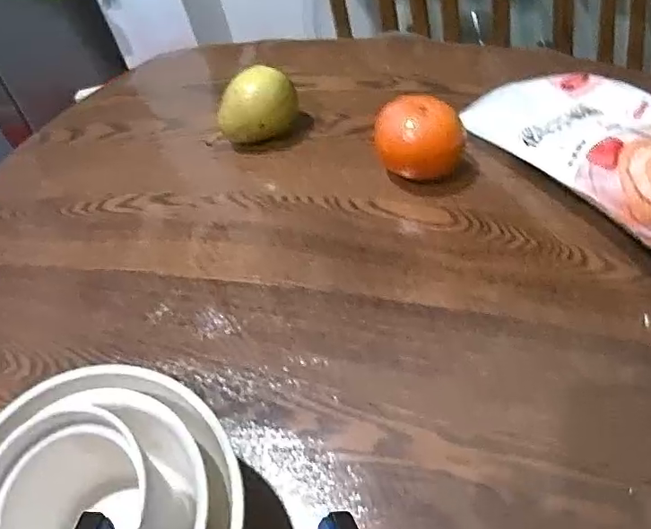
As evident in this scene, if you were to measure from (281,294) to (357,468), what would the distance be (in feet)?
0.382

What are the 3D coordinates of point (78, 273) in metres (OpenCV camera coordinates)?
(-0.172, 0.002, 0.362)

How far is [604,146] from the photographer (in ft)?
1.060

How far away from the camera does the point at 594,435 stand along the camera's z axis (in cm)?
24.3

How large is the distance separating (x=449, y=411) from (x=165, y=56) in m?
0.511

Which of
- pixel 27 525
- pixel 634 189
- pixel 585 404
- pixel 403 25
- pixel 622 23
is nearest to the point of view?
pixel 27 525

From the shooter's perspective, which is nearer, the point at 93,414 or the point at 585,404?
the point at 93,414

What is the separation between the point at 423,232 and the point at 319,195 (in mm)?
78

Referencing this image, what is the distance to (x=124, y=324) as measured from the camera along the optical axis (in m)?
0.324

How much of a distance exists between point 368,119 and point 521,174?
0.128m

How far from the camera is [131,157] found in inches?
17.79

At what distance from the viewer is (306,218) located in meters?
0.365

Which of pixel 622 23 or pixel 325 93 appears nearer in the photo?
pixel 325 93

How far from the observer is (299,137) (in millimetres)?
429

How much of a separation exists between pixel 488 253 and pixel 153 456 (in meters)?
0.227

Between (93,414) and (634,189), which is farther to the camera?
(634,189)

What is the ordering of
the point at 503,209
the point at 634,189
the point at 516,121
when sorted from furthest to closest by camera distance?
1. the point at 516,121
2. the point at 503,209
3. the point at 634,189

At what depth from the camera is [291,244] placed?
0.350 meters

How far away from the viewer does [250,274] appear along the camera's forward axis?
0.337 meters

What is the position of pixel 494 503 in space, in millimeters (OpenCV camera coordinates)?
(81, 103, 227)

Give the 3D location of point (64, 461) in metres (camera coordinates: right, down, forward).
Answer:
(-0.118, 0.087, 0.218)

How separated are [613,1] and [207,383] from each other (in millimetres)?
1101

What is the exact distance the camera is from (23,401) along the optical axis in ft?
0.731
